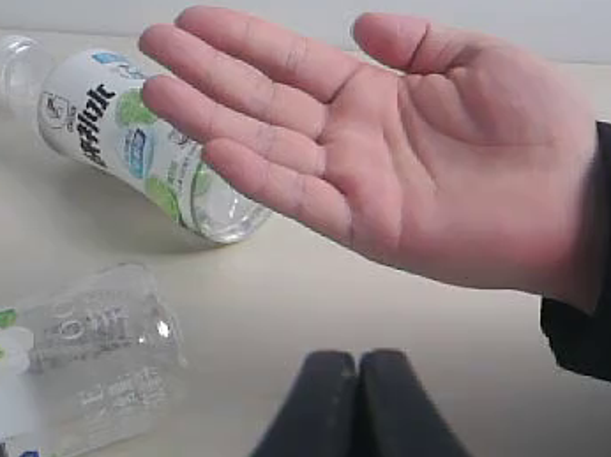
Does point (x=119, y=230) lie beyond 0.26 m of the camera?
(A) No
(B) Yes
B
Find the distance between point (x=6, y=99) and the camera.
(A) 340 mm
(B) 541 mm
B
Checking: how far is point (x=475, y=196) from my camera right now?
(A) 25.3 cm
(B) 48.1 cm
A
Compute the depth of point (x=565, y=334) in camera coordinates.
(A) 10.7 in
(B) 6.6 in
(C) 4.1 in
A
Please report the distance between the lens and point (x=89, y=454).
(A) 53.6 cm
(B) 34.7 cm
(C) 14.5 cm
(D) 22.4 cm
B
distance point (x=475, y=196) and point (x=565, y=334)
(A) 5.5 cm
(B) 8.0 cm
A
